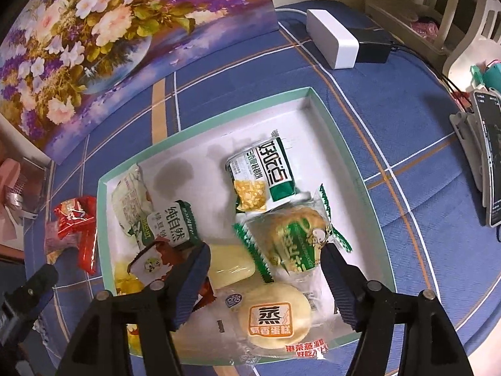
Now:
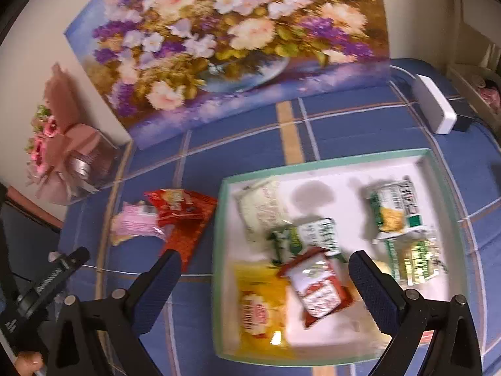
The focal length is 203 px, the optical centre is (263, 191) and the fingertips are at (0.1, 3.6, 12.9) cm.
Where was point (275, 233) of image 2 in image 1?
[132, 227]
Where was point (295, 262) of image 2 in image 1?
[137, 258]
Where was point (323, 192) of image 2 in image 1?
[183, 170]
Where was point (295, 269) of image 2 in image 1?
[137, 265]
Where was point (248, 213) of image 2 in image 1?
[117, 209]
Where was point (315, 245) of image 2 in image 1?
[162, 235]
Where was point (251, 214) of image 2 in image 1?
[119, 210]
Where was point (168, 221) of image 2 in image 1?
[67, 232]
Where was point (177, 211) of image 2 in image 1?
[72, 220]
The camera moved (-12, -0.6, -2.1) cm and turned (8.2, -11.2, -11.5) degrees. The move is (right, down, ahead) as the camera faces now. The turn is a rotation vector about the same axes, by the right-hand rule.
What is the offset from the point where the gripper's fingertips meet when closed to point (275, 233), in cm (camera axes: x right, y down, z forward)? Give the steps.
In image 1: (132, 227)
Lens distortion: too large to triangulate
Estimated depth ≈ 21.6 cm
Right of the camera = (x - centre x) × depth / focal length = (275 - 263) × 21.6 / 203 = 1.3 cm
Down from the camera = (y - centre y) × depth / focal length = (233 - 191) × 21.6 / 203 = 4.5 cm
Offset = (right, down, depth) - fingertips = (1.3, 4.5, 21.6) - (0.1, 3.6, 12.9) = (1.2, 0.9, 8.7) cm
Is that point where the fingertips would close? no
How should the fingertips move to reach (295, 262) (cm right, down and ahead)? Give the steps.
In image 1: (137, 258)
Lens distortion: too large to triangulate
Estimated depth ≈ 17.3 cm
Right of the camera ≈ 2.9 cm
Down from the camera ≈ 6.4 cm
Offset = (right, down, depth) - fingertips = (2.9, 6.4, 17.3) - (0.1, 3.6, 12.9) = (2.8, 2.8, 4.4) cm
Is that point where the fingertips would close? no
